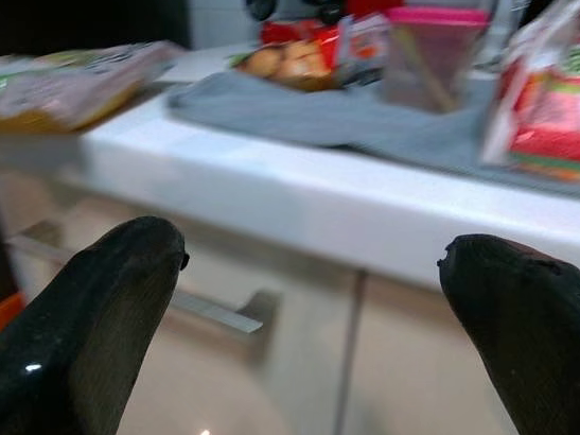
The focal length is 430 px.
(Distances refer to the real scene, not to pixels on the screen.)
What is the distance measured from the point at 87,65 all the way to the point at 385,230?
0.23 m

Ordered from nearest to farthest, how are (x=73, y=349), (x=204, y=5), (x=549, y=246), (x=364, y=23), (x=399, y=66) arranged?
(x=73, y=349) → (x=549, y=246) → (x=399, y=66) → (x=364, y=23) → (x=204, y=5)

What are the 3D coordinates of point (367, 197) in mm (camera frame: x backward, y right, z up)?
(-188, 33, 9)

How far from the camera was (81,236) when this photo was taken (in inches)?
12.02

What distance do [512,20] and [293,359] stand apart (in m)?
0.47

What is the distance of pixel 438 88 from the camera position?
0.931 ft

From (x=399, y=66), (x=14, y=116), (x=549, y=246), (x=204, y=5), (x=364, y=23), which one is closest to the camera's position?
(x=549, y=246)

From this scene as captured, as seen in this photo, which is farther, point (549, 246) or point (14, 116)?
point (14, 116)

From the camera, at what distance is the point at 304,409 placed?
28.7cm

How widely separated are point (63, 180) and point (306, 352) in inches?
7.41

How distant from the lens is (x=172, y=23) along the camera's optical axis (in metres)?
0.78

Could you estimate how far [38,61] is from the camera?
303mm

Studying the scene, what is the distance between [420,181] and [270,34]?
1.339 feet

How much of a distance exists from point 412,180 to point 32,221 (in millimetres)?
287

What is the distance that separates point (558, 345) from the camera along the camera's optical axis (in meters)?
0.07

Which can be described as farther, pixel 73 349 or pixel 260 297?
pixel 260 297

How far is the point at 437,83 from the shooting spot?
283mm

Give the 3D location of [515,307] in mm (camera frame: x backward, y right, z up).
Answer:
(-78, 40, -16)

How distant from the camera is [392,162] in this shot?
0.22 m

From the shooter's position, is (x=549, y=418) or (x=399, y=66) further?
(x=399, y=66)

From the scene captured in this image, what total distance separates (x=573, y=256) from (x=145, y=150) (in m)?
0.20

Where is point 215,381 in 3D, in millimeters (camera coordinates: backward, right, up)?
(-313, -54, -119)

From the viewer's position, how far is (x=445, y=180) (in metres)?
0.20
